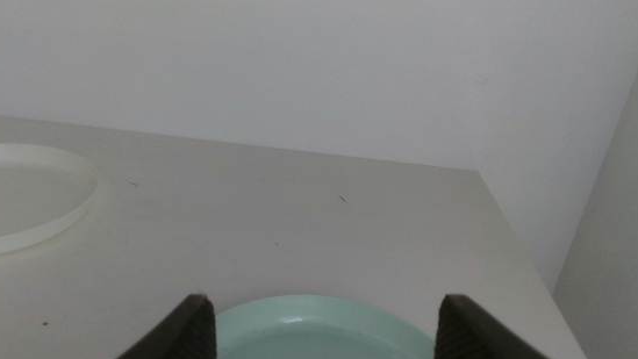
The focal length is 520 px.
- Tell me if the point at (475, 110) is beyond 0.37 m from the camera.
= Yes.
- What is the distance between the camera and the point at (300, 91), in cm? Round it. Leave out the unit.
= 63
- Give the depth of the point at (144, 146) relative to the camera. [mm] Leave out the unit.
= 608
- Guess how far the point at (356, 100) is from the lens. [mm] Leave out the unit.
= 629
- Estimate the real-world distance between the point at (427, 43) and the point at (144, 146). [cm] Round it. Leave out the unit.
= 34
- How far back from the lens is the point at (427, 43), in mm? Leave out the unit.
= 599
